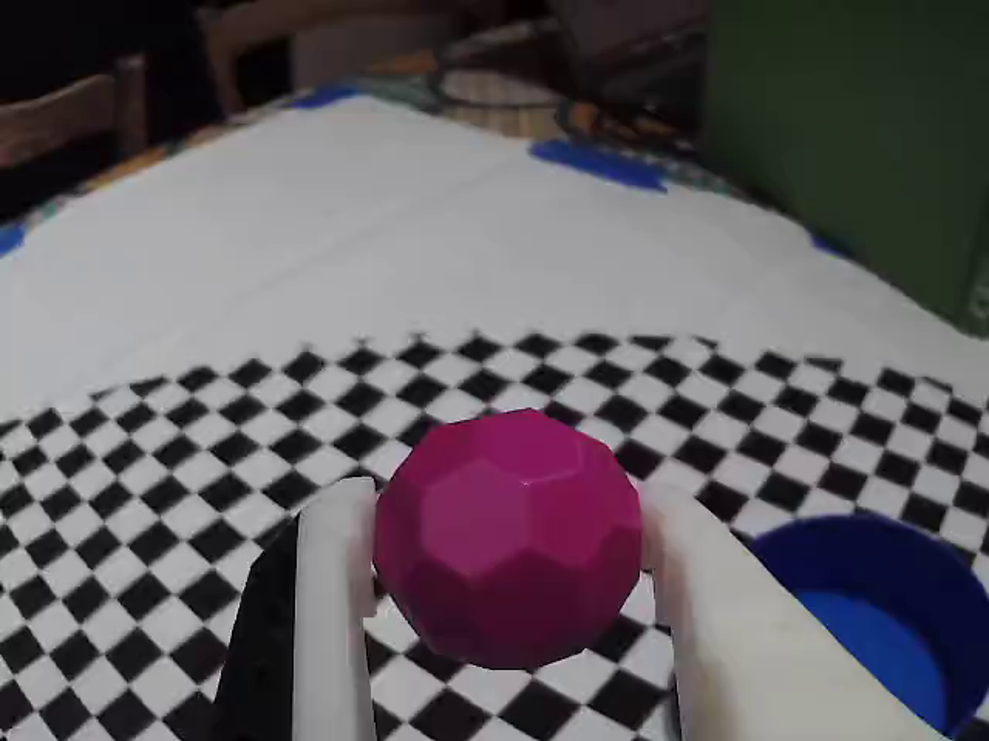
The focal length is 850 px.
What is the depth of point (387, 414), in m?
0.365
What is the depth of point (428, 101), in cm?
71.2
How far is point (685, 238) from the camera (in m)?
0.507
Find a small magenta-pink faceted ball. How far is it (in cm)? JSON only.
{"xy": [510, 521], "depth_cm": 10.4}
